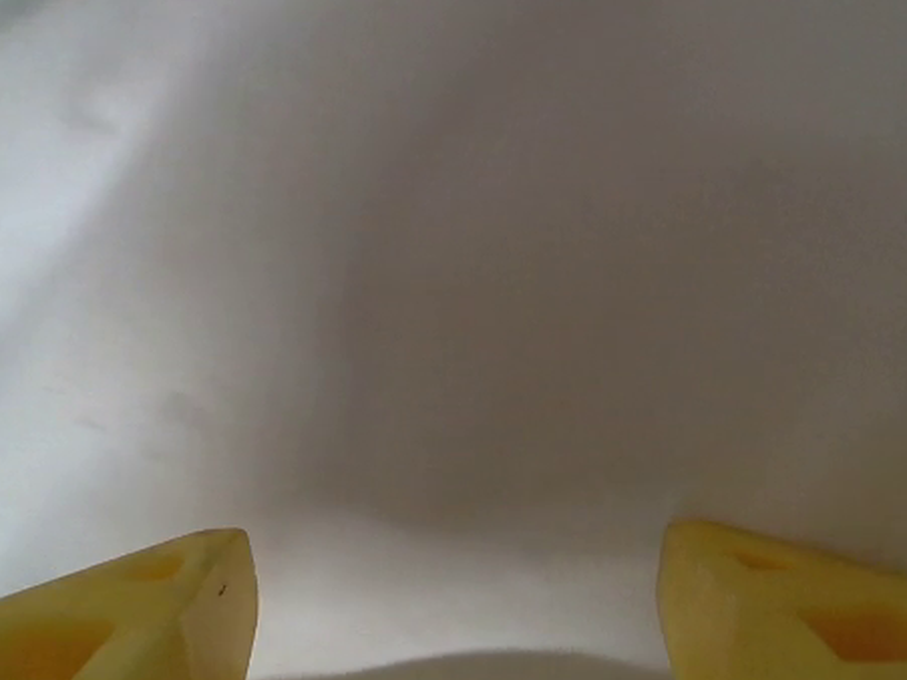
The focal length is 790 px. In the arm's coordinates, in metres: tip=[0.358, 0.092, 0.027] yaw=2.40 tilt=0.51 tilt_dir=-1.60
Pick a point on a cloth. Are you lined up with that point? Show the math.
Cloth: pixel (560, 172)
Spot straight below the gripper: (492, 518)
Offset right in the picture ≈ 0.010 m
Offset up in the picture ≈ 0.047 m
Picture right, in the arm's axes = (cos(yaw), sin(yaw)) = (cos(2.40), sin(2.40)) = (-0.737, 0.675)
Picture up, in the arm's axes = (-sin(yaw), cos(yaw)) = (-0.675, -0.737)
Move = offset right * picture right + offset up * picture up = 0.010 * (-0.737, 0.675) + 0.047 * (-0.675, -0.737) = (-0.039, -0.028) m
New position = tip + move = (0.358, 0.092) + (-0.039, -0.028) = (0.319, 0.064) m
Length of the move = sqrt((-0.039)^2 + (-0.028)^2) = 0.048 m
Lined up (within 0.02 m)? 0.048 >= 0.02, so no
